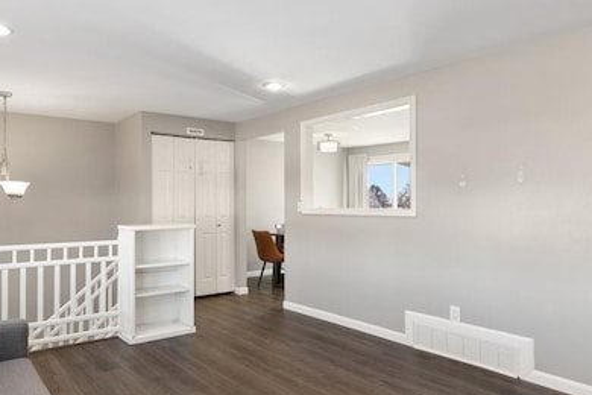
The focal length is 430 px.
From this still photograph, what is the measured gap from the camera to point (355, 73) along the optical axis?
3940 mm

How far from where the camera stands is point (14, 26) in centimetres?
259

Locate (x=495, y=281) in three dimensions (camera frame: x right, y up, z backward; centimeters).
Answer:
(149, -64, -348)

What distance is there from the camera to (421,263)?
12.9 feet

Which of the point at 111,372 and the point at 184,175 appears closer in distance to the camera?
the point at 111,372

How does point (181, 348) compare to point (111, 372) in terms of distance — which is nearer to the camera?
point (111, 372)

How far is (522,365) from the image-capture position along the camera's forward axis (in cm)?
331

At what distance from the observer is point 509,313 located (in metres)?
3.40

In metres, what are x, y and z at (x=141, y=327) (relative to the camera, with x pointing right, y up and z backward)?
(-1.53, -1.28, -4.04)

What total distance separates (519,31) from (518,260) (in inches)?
63.3

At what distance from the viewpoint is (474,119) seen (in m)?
3.62

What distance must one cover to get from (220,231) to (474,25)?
13.2 ft

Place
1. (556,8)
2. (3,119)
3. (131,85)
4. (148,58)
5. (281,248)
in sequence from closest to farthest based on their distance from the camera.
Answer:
(556,8) → (148,58) → (131,85) → (3,119) → (281,248)

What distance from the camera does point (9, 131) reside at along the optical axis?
510 centimetres

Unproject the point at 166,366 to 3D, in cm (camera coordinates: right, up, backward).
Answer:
(-103, -133, -323)

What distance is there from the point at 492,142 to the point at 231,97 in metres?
2.54

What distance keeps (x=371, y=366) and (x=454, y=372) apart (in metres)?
0.60

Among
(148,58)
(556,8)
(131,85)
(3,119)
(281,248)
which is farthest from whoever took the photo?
(281,248)

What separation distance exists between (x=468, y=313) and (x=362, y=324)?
1.11m

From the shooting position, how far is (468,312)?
3.62 meters

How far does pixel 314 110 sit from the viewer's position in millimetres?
4912

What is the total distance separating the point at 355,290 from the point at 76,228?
3903mm

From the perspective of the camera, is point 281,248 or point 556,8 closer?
point 556,8
